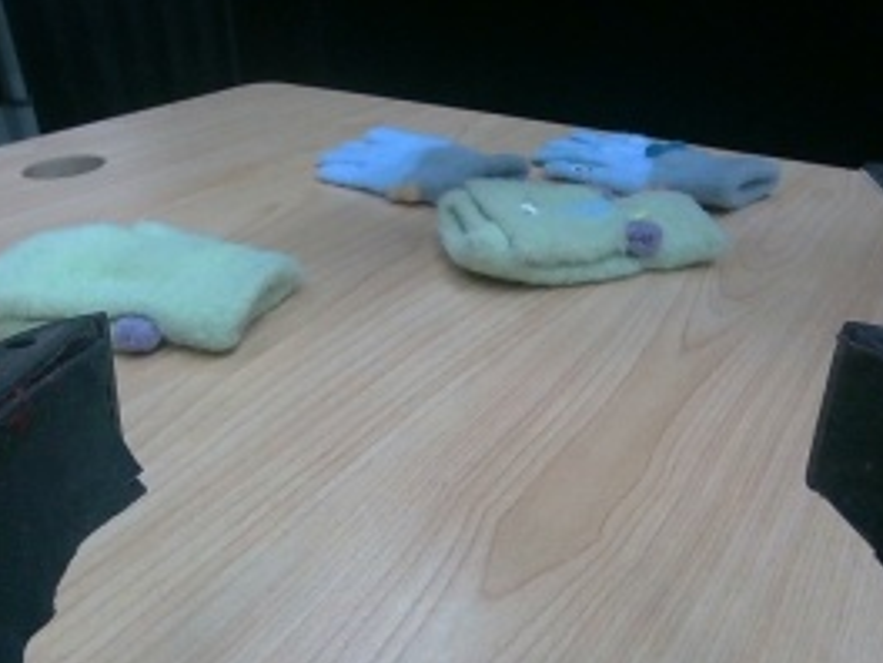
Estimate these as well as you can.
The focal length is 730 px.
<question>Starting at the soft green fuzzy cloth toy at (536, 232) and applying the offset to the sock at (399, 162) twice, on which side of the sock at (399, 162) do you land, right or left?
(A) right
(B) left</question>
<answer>(B)</answer>
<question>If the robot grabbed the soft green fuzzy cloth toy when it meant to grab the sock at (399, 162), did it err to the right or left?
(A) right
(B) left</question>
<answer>(A)</answer>
